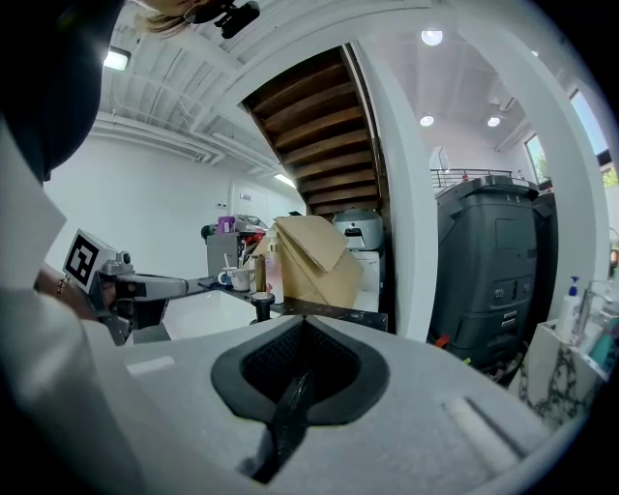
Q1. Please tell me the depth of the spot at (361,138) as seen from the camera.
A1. It's about 1.35 metres away.

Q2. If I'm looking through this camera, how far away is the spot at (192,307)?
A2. 0.41 metres.

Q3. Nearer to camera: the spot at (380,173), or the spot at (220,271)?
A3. Going with the spot at (220,271).

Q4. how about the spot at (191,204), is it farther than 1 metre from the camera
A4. Yep.

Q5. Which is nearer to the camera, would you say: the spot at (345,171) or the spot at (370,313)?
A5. I'd say the spot at (370,313).

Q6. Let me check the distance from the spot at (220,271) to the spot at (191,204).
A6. I get 1.81 metres.

